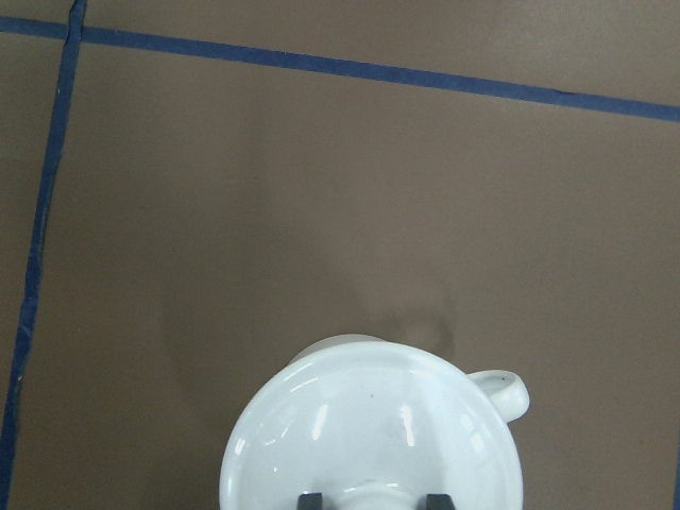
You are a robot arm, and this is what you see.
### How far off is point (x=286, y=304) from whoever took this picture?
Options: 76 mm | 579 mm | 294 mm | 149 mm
294 mm

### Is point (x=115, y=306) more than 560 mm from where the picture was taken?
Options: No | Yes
No

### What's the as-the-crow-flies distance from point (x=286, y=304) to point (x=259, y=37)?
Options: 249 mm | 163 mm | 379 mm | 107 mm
163 mm

